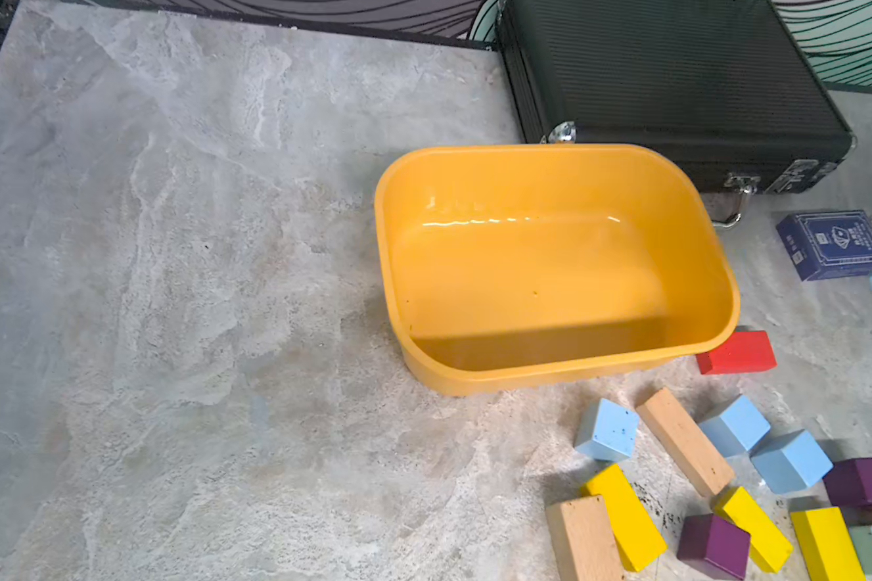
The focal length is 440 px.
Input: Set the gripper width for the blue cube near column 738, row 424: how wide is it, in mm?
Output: Somewhere near 39 mm.
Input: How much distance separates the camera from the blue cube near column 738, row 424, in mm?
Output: Its depth is about 313 mm.
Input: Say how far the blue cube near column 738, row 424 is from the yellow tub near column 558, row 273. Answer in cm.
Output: Around 17 cm.
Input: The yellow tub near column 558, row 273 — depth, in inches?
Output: The camera is 14 in from the yellow tub near column 558, row 273.
